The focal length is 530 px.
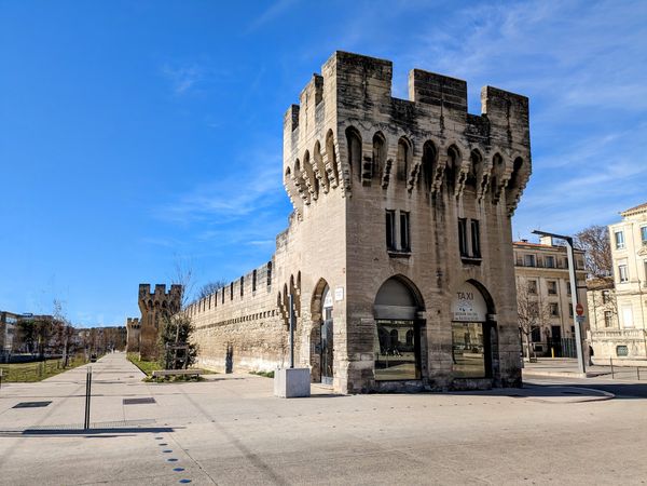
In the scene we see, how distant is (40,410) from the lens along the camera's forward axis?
44.4 ft

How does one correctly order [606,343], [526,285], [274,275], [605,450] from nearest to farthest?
[605,450]
[274,275]
[606,343]
[526,285]

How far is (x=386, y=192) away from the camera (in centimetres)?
1842

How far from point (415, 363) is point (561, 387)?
5890mm

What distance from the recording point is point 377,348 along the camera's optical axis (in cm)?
1752

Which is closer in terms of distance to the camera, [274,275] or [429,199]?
[429,199]

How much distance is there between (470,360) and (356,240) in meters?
6.40

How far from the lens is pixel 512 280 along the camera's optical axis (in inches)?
806

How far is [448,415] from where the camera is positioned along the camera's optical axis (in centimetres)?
1229

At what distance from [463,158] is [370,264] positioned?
5.54 metres

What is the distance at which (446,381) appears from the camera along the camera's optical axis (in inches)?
718

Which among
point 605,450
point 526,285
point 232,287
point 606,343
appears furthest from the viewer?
point 526,285

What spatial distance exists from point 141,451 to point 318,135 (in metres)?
12.8

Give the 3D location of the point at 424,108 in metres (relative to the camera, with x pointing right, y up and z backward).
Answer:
(3.60, 4.80, -18.98)

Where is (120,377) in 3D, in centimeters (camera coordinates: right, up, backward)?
(-1074, -710, -2806)

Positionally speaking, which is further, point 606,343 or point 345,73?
point 606,343

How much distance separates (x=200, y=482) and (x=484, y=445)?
481 cm

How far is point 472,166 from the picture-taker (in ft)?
66.5

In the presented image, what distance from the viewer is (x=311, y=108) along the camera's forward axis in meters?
19.6

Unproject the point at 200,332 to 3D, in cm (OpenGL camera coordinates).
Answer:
(-1215, -875, -5225)

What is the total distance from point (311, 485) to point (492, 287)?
15.0 meters

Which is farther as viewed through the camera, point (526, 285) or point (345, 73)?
point (526, 285)

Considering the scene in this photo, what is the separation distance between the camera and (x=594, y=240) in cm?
6681
